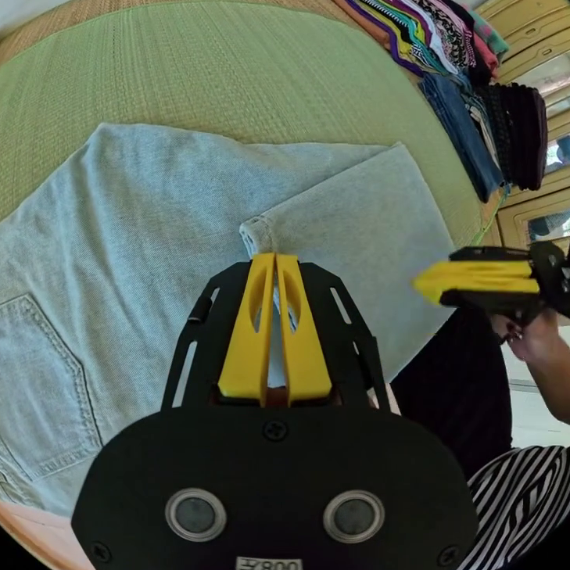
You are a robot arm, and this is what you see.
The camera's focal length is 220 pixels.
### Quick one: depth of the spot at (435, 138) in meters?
Roughly 0.446 metres.

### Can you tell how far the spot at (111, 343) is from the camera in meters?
Looks like 0.169 metres.

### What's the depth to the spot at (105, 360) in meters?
It's about 0.164 metres away.

